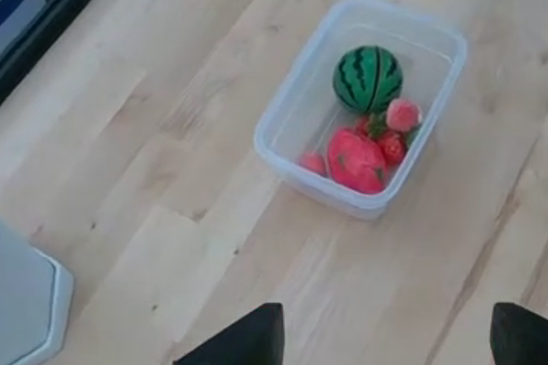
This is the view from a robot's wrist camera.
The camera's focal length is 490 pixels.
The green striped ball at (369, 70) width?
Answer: 0.060 m.
